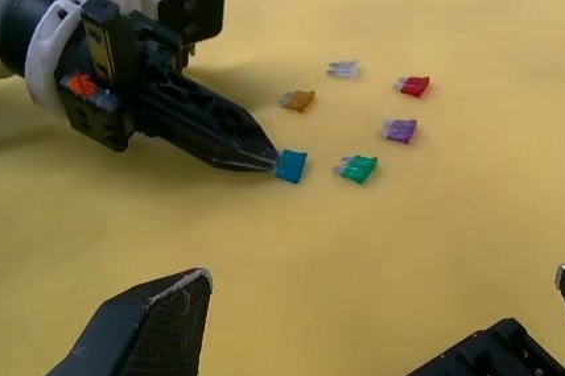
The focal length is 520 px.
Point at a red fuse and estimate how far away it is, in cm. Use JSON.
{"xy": [413, 86], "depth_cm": 32.5}
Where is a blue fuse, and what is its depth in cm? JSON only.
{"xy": [291, 162], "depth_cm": 26.9}
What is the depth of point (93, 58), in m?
0.24
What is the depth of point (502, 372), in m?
0.16
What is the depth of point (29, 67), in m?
0.25
